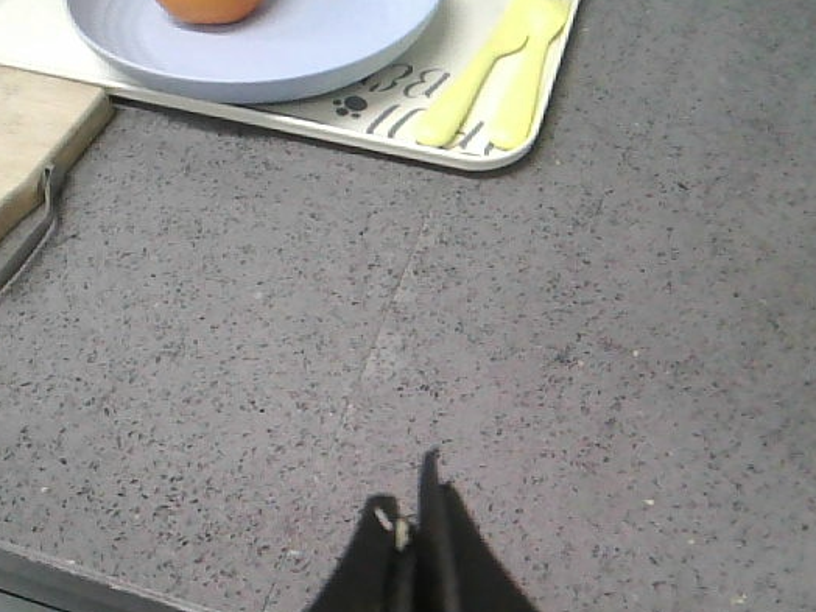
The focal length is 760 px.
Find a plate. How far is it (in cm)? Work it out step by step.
Pixel: (309, 41)
Edge pixels: (91, 45), (410, 45)
Size in the image = 410 - 91 = 319 px
Physical size ≈ 18.0 cm
Depth = focal length * physical size / size in the image = 760 * 18.0 / 319 = 42.9 cm
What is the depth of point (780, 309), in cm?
35.7
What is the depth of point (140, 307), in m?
0.361
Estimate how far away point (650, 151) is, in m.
0.421
